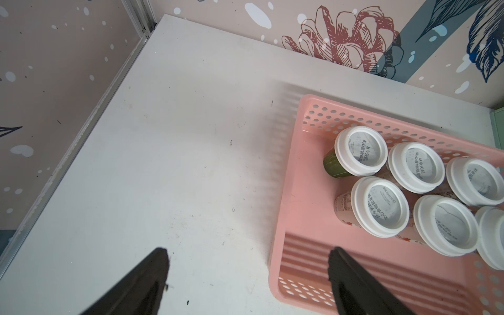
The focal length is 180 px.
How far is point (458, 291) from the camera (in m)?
0.275
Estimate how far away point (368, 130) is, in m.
0.262
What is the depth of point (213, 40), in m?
0.407
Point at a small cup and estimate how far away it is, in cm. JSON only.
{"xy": [445, 221], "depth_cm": 23.1}
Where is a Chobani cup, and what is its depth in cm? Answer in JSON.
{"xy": [357, 155], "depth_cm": 25.5}
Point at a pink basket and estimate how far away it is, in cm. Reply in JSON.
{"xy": [438, 283], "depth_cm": 27.6}
